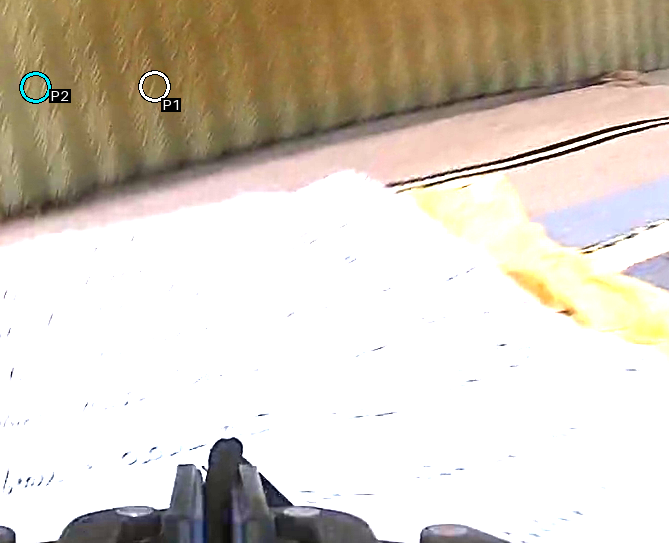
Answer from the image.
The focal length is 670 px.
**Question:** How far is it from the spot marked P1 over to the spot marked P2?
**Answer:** 18.7 cm

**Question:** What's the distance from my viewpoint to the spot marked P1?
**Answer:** 102.1 cm

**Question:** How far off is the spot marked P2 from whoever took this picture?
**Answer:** 93.7 cm

